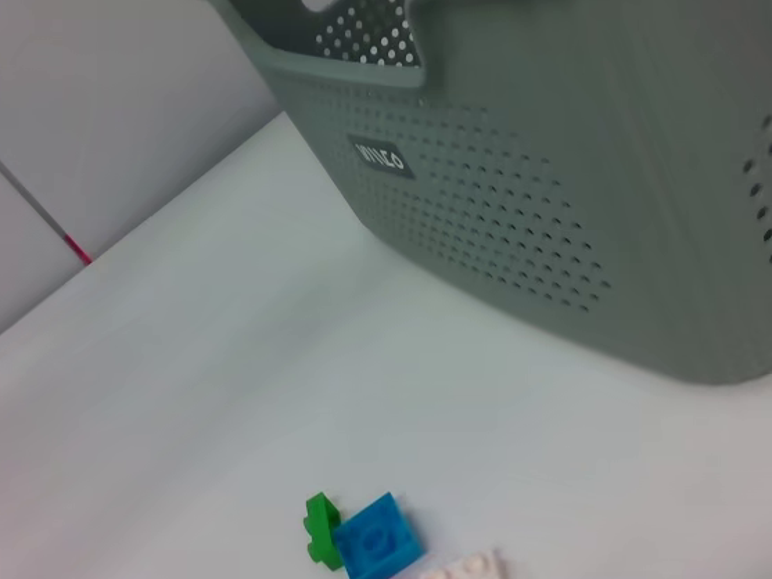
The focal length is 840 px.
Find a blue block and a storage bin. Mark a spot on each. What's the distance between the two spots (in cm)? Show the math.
Blue block: at (376, 540), depth ~ 35.9 cm
Storage bin: at (542, 121), depth ~ 27.6 cm
Gap across the image ~ 17.2 cm
Depth gap = 35.9 - 27.6 = 8.3 cm
Straight-line distance = sqrt(gap across the image**2 + depth gap**2) = sqrt(17.2**2 + 8.3**2) = 19.1 cm
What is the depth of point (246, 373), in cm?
53.0
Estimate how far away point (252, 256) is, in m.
0.647
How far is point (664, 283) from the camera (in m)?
0.301
